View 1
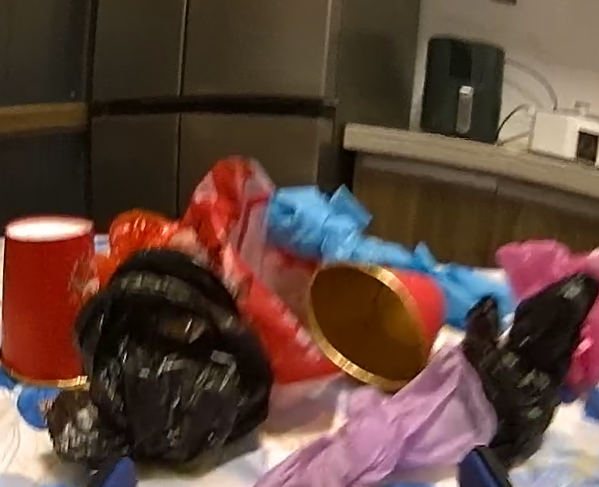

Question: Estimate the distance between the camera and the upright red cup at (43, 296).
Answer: 23.0 centimeters.

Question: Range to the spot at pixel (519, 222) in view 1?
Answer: 93.5 centimeters.

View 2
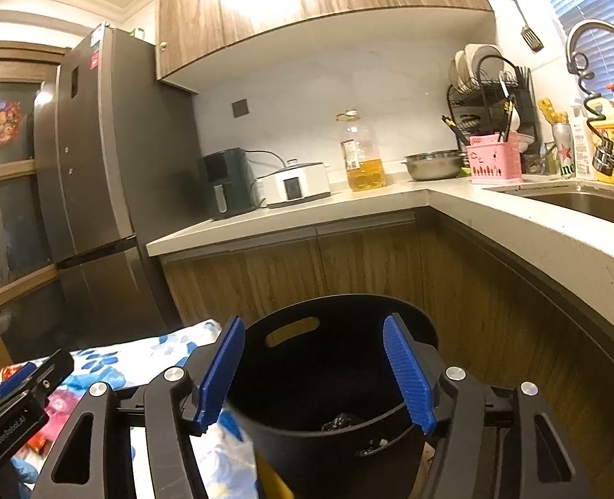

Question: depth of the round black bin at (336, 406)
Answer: 39.2 centimeters.

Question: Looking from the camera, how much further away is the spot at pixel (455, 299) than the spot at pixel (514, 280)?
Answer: 32.1 centimeters.

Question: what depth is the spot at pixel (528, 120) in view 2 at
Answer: 68.2 centimeters.

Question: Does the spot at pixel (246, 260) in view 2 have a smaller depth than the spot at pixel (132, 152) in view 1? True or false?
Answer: True.

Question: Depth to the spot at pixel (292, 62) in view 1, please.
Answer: 95.4 centimeters.

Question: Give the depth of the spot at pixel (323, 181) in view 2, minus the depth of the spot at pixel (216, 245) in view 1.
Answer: 83.1 centimeters.

